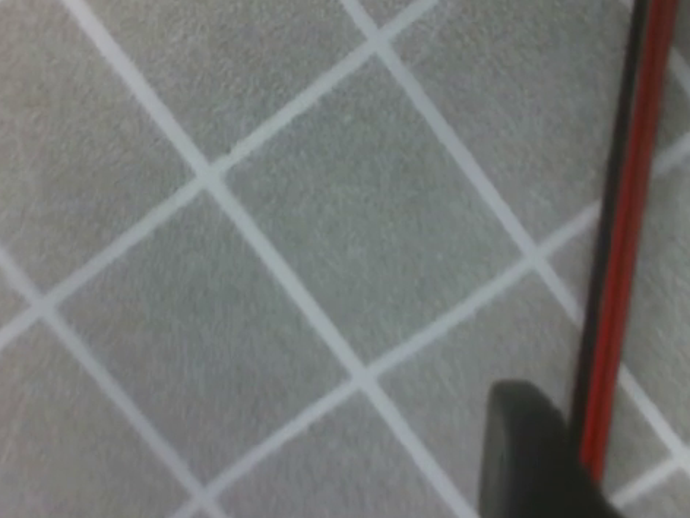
Seen from the camera, the pen at pixel <636, 170> lies at a depth of 16.2 cm.
Straight-line distance, pixel <396, 151> to the pen at pixel <636, 170>: 4.2 cm.
A straight line from pixel <269, 220> to pixel <171, 51> would be 3.6 cm long.
Pixel <269, 220> appears at a camera distance of 16.6 cm.
The distance from pixel <50, 410> to pixel <344, 280> is 6.4 cm.
Pixel <21, 57> has a depth from the camera of 16.2 cm.
